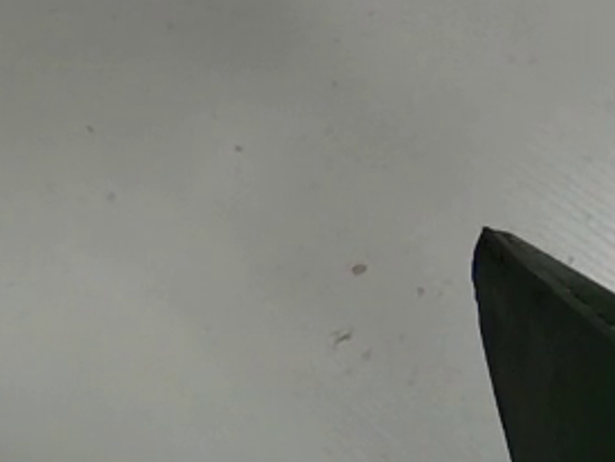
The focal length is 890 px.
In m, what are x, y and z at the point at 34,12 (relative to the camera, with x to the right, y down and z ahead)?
(-0.123, -0.099, 0.387)

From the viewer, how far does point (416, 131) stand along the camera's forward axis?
35.9 centimetres

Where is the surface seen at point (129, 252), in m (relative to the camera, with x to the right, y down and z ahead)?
(-0.072, 0.008, 0.356)

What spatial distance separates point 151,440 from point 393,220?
124 mm

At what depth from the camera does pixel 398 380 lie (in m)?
0.337

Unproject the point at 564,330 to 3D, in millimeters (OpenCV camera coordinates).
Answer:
(31, 12, 110)

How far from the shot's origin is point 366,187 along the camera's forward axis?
0.355m

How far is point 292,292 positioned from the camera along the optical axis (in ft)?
1.139

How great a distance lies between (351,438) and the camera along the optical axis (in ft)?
1.092

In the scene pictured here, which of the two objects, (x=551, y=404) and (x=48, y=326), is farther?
(x=48, y=326)

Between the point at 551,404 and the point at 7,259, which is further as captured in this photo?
the point at 7,259

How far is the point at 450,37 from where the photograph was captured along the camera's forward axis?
0.368 meters

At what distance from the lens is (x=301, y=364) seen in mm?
341

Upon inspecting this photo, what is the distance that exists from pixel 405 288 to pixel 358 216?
0.033m

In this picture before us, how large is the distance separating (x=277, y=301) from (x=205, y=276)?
30 millimetres

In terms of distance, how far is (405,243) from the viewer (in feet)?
1.144

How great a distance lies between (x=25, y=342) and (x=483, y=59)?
0.712 feet

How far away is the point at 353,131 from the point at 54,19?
0.144 m

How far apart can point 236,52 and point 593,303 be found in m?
0.283

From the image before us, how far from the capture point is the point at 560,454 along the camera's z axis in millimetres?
114
